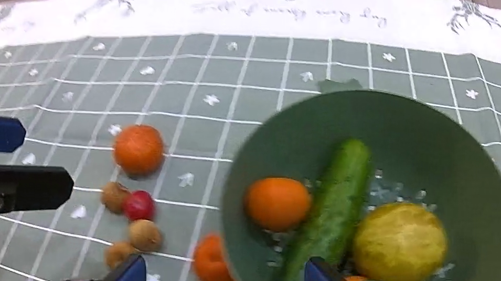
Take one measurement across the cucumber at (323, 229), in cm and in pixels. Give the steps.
True span ~ 3.5 cm
Edge pixels: (305, 220), (350, 242)
Span in pixels = sqrt((350 - 305)**2 + (242 - 220)**2) = 50 px
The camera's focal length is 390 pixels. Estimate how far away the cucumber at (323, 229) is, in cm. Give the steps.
Depth = focal length * true span / span in pixels = 390 * 3.5 / 50 = 27.3 cm
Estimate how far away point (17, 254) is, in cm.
33.8
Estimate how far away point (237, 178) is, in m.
0.263
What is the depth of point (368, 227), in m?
0.254
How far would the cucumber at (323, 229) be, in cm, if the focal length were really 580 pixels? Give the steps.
Depth = focal length * true span / span in pixels = 580 * 3.5 / 50 = 40.6 cm
